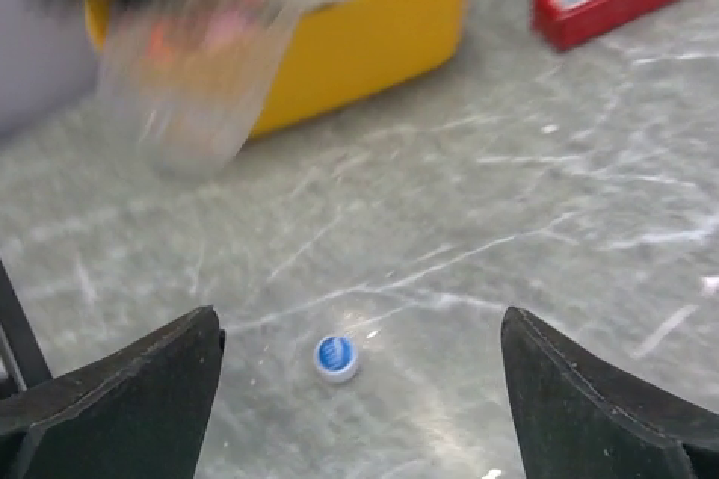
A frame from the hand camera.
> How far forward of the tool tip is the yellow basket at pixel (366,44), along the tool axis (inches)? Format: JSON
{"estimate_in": 13.6}
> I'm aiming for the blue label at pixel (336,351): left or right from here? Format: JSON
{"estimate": "left"}
